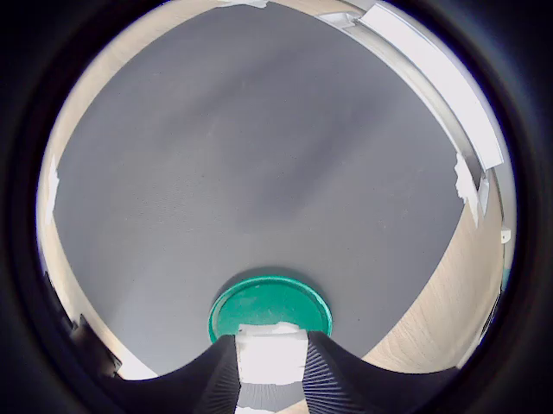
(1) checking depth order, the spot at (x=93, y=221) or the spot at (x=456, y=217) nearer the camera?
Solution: the spot at (x=93, y=221)
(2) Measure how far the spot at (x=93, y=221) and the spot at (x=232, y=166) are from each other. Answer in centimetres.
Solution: approximately 13.2 centimetres
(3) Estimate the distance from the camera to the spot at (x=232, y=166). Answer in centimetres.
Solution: approximately 15.2 centimetres
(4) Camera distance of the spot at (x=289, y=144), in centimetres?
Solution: approximately 15.7 centimetres
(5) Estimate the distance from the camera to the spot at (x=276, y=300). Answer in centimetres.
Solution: approximately 15.1 centimetres
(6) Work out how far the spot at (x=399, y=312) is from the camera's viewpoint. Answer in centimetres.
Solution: approximately 16.4 centimetres
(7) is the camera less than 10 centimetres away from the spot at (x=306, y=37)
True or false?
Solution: false
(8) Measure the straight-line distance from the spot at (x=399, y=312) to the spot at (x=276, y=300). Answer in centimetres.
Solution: approximately 10.9 centimetres
